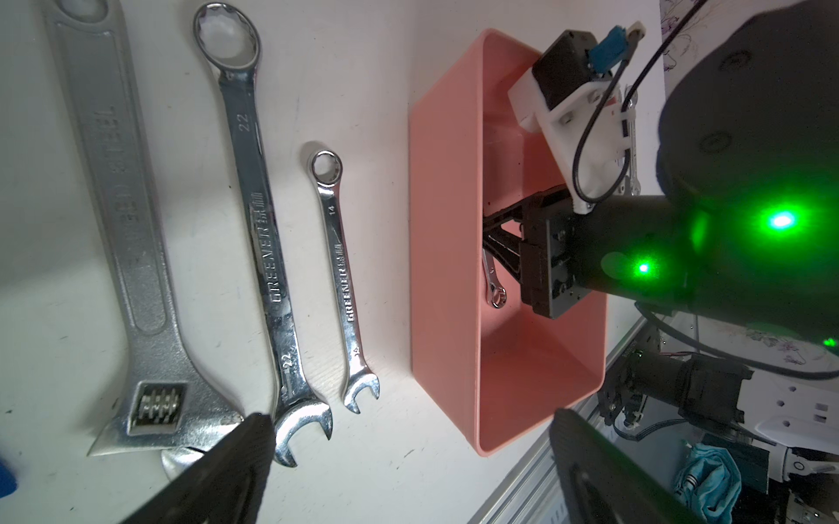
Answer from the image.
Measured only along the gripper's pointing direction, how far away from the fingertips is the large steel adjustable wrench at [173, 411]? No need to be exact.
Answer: 4 centimetres.
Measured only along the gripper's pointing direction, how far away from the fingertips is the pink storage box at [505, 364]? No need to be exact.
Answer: 14 centimetres.
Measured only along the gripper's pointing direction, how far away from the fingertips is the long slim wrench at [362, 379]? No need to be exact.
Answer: 10 centimetres.
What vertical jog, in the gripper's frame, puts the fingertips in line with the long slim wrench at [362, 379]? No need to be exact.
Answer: Down by 9 centimetres.
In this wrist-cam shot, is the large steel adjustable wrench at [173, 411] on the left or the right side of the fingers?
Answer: Left.
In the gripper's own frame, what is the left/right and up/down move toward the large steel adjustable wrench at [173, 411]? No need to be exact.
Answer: Left by 13 centimetres / down by 5 centimetres.
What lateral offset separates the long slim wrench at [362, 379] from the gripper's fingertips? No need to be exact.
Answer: Left by 4 centimetres.
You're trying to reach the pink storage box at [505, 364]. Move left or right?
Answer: Right.
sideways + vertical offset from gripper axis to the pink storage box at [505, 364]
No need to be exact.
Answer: Right by 8 centimetres / down by 12 centimetres.
